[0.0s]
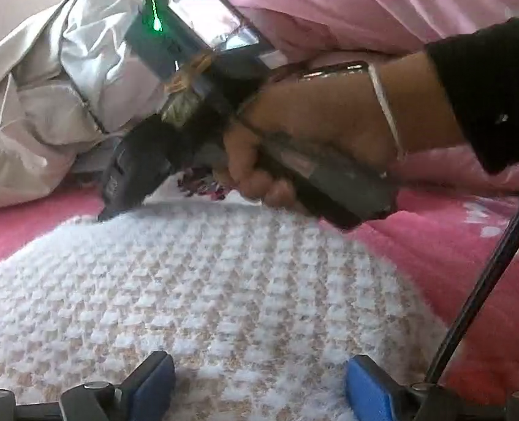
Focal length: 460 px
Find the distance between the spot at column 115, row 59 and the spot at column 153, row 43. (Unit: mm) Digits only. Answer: 370
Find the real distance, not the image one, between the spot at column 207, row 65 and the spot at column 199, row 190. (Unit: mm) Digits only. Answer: 312
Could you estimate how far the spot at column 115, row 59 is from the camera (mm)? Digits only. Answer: 565
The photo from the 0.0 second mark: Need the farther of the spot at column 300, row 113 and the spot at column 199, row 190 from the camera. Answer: spot at column 199, row 190
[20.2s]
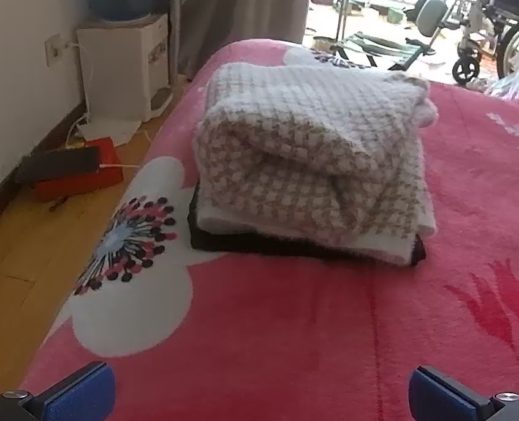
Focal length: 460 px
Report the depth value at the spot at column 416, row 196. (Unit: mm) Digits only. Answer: 381
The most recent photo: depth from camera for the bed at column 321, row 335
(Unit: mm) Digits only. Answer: 334
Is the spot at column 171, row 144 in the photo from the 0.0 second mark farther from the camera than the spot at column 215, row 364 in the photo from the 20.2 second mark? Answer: no
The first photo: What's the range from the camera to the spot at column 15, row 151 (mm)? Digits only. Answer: 532
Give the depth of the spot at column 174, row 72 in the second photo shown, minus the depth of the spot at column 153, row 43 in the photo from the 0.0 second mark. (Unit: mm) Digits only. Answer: 1407
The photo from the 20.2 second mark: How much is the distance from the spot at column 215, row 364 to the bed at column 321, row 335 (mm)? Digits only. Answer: 83
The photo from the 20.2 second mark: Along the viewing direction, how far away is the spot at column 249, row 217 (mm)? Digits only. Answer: 386
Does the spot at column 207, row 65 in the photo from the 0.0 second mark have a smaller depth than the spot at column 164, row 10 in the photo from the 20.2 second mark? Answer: yes
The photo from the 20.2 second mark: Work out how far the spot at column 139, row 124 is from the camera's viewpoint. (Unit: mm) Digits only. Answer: 1500
